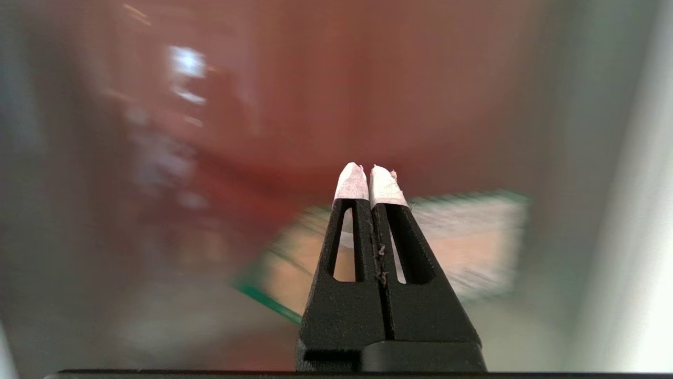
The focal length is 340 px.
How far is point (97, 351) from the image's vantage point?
0.249 m

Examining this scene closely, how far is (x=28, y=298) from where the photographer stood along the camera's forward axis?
0.757 ft

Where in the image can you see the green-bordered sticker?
(462, 242)
